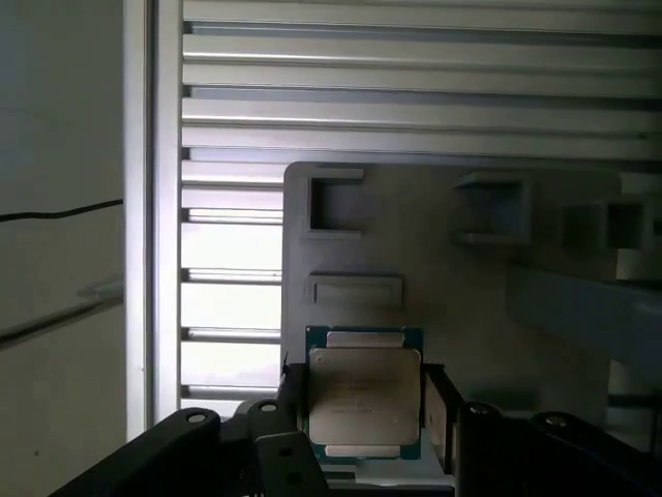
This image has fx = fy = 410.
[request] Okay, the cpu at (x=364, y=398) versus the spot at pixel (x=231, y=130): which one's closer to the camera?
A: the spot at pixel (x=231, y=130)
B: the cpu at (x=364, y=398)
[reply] B
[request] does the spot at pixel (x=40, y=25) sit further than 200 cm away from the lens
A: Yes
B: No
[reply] B
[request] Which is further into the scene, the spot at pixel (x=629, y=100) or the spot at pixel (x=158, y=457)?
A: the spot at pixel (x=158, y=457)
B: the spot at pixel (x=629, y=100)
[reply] B
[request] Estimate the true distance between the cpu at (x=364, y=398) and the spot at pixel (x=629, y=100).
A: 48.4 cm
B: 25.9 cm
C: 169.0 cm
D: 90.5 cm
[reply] B
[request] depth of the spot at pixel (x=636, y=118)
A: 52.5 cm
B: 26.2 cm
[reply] B
